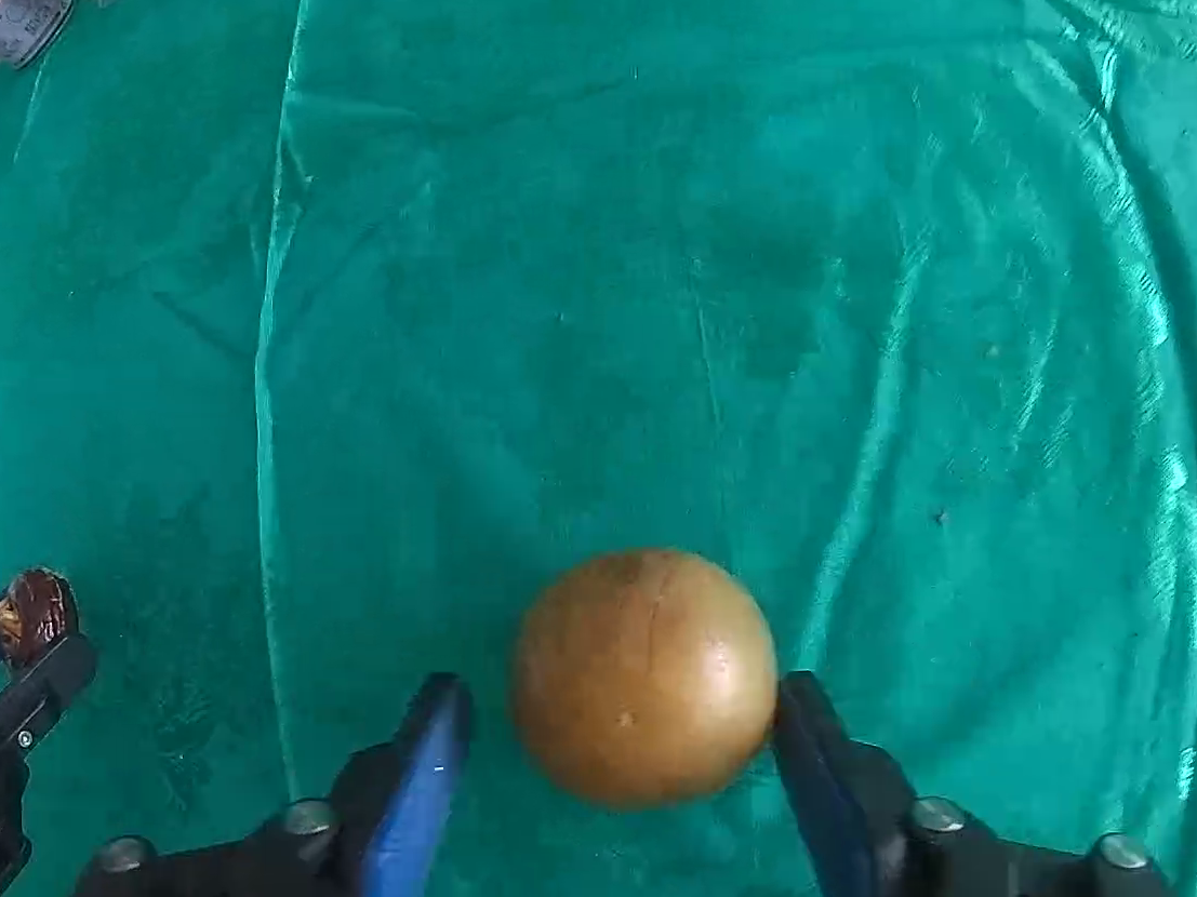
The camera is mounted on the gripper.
> To grasp the round brownish-orange fruit, what opening width is needed?
(A) 7.5 cm
(B) 13.1 cm
(C) 22.9 cm
(D) 4.3 cm
D
> Give the 3D distance separating the round brownish-orange fruit at (647, 658) and the green cloth at (863, 199).
(A) 34.8 cm
(B) 11.4 cm
(C) 19.9 cm
B
> I'm trying to tell which is farther from the camera, the green cloth or the round brownish-orange fruit.
(A) the green cloth
(B) the round brownish-orange fruit
A
